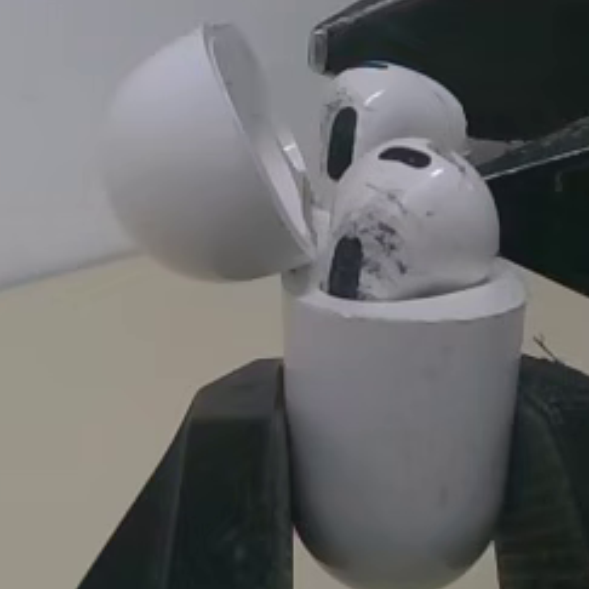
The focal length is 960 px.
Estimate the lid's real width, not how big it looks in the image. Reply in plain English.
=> About 16 mm across.
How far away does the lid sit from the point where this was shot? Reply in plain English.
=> The depth is 75 mm.
